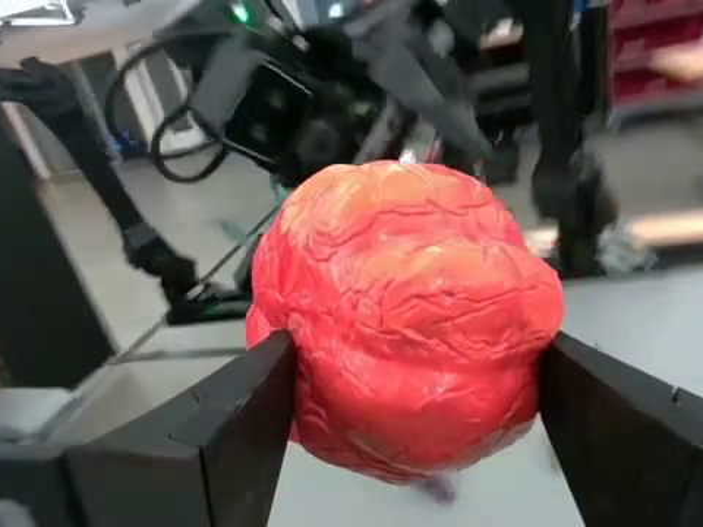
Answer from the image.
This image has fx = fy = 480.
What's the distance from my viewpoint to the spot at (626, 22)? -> 3131 mm
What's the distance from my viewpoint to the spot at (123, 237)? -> 701 mm
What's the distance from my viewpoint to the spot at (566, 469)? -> 87 mm
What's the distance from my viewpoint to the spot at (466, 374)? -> 93 mm
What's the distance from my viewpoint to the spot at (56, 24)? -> 4260 mm
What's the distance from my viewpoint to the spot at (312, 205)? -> 108 mm
